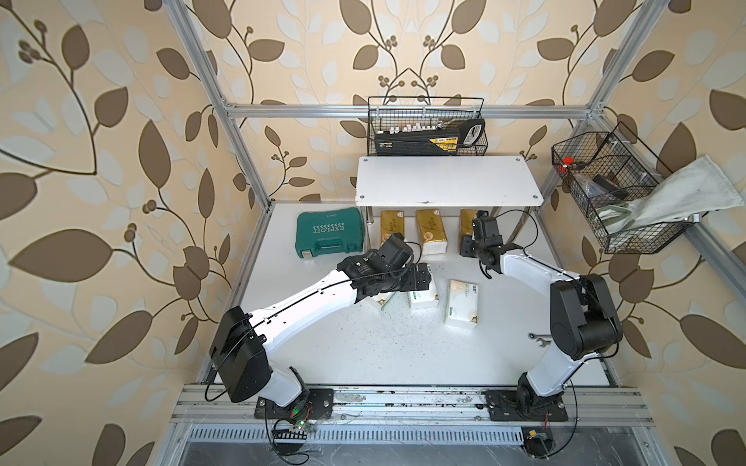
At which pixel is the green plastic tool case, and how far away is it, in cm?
(320, 232), 106.6 cm
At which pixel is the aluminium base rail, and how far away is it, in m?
(405, 406), 0.767 m
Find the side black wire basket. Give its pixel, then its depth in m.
(589, 170), 0.895 m
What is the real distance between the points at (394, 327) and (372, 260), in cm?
37.8
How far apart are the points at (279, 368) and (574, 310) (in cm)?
55.7
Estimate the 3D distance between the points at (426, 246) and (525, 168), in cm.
37.5
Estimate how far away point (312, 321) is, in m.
0.489
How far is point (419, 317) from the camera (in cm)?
91.4
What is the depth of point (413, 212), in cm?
102.7
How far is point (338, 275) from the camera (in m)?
0.536
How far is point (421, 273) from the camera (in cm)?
69.4
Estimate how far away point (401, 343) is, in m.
0.865
